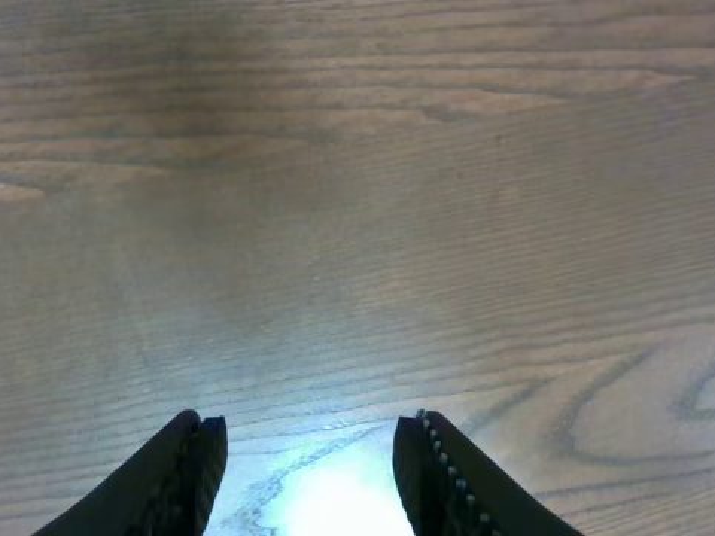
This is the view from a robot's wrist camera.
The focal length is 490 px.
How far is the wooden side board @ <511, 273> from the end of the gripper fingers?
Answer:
approximately 26.3 centimetres
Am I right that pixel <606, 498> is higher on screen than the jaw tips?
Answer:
no
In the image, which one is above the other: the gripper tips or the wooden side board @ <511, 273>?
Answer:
the wooden side board @ <511, 273>
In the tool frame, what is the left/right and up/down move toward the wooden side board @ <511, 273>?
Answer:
right 13.2 centimetres and down 7.1 centimetres
